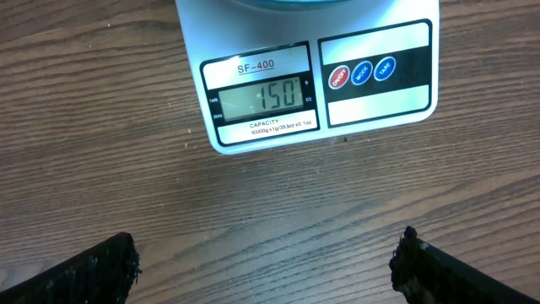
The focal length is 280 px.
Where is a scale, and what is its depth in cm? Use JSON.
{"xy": [312, 72], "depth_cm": 17.1}
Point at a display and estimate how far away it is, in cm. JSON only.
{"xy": [272, 96], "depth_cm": 17.5}
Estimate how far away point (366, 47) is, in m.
0.166
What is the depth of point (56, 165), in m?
0.203
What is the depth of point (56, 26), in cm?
18.4
